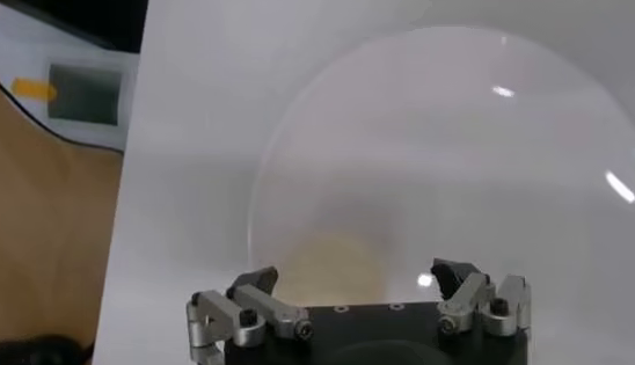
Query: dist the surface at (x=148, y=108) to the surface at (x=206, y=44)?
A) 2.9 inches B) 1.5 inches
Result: A)
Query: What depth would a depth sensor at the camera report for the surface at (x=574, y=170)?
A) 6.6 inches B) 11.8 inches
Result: B)
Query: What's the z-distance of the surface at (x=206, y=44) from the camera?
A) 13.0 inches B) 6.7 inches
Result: A)
